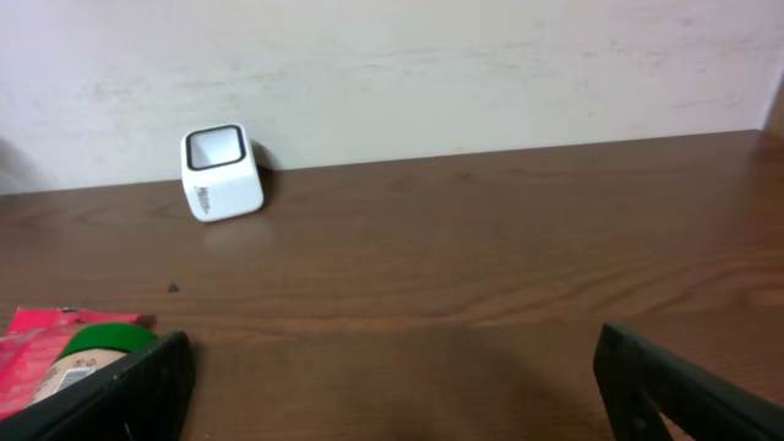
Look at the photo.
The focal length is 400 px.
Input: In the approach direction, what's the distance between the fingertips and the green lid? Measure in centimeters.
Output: 12.4 centimetres.
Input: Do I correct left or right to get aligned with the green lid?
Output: Left.
